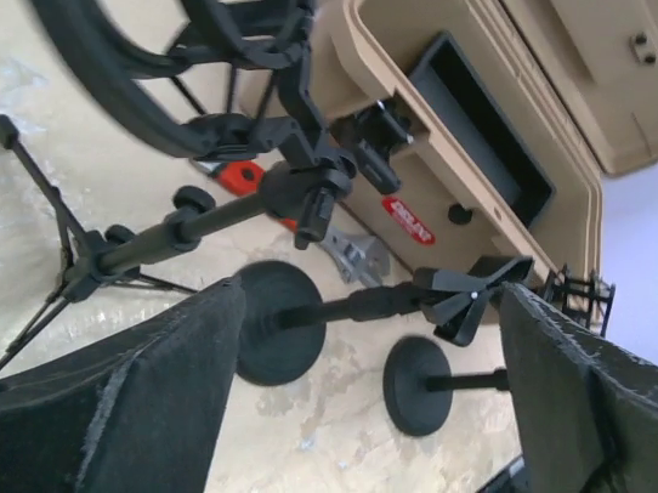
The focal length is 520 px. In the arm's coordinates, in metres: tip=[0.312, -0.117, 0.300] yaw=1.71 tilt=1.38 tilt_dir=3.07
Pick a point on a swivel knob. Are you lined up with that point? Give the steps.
Swivel knob: pixel (193, 198)
Spot straight below the gripper: (40, 378)
Offset right in the image ≈ 0.003 m
Offset up in the image ≈ 0.075 m
Image right, in the arm's axes = (cos(yaw), sin(yaw)) = (cos(1.71), sin(1.71)) = (-0.139, 0.990)
Image up, in the arm's axes = (-sin(yaw), cos(yaw)) = (-0.990, -0.139)
Move = offset right × image right + offset up × image up = 0.003 × (-0.139, 0.990) + 0.075 × (-0.990, -0.139) = (-0.075, -0.007) m
Goal = tip + move = (0.312, -0.117) + (-0.075, -0.007) = (0.237, -0.124) m
Length of the move = √((-0.075)² + (-0.007)²) = 0.075 m
Lined up (within 0.02 m)? 0.075 ≥ 0.02, so no
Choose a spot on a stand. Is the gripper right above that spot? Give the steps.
Stand: pixel (290, 316)
Spot straight below the gripper: (40, 378)
Offset right in the image ≈ 0.165 m
Offset up in the image ≈ 0.066 m
Image right, in the arm's axes = (cos(yaw), sin(yaw)) = (cos(1.71), sin(1.71)) = (-0.139, 0.990)
Image up, in the arm's axes = (-sin(yaw), cos(yaw)) = (-0.990, -0.139)
Move = offset right × image right + offset up × image up = 0.165 × (-0.139, 0.990) + 0.066 × (-0.990, -0.139) = (-0.088, 0.154) m
Goal = tip + move = (0.312, -0.117) + (-0.088, 0.154) = (0.224, 0.037) m
Length of the move = √((-0.088)² + 0.154²) = 0.177 m
Lined up (within 0.02 m)? 0.177 ≥ 0.02, so no
